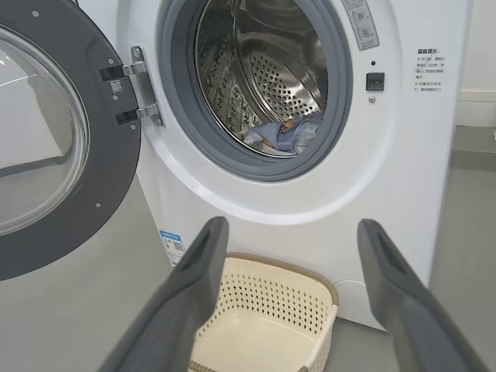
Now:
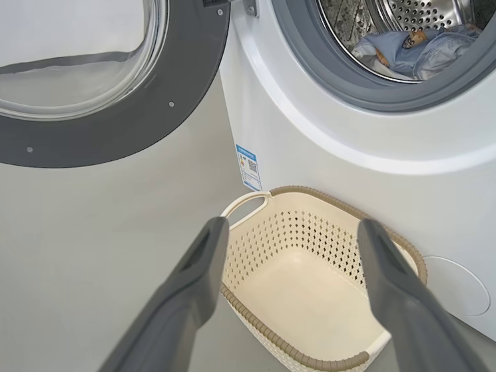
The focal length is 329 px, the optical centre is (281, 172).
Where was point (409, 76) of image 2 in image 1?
[289, 151]
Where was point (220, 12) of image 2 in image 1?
[133, 127]
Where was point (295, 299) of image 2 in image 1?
[240, 358]
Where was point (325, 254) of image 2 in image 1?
[259, 307]
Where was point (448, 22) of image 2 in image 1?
[310, 108]
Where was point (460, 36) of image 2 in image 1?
[315, 120]
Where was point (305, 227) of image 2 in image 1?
[237, 288]
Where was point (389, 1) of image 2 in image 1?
[265, 98]
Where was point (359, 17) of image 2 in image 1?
[244, 112]
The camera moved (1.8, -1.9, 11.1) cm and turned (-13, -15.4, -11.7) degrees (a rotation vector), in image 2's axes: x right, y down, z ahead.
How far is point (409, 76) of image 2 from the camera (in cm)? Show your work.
In image 1: (289, 151)
Lens distortion: small
Corrected for the turn = (289, 151) rotated by (13, 15.4, 11.7) degrees = (395, 83)
Shift in x = 395 - 409 = -14 px
Pixels from centre = 395 - 281 = 114 px
Depth = (focal length * move right - pixels from centre * move ahead) / shift = (329 * 1.8 - 114 * 11.1) / (-14) = (592.2 - 1265.4) / (-14) = -673.2 / (-14) = 48.1 cm
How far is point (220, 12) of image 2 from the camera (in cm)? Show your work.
In image 1: (133, 127)
Lens distortion: small
Corrected for the turn = (133, 127) rotated by (13, 15.4, 11.7) degrees = (243, 33)
Shift in x = 243 - 220 = 23 px
Pixels from centre = 243 - 281 = -38 px
Depth = (focal length * move right - pixels from centre * move ahead) / shift = (329 * 1.8 - (-38) * 11.1) / 23 = (592.2 - (-421.8)) / 23 = 1014 / 23 = 44.1 cm
